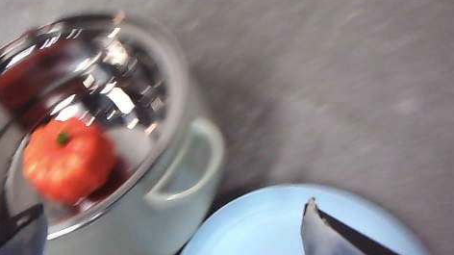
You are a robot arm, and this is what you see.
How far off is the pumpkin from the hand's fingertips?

About 24.6 centimeters straight-line.

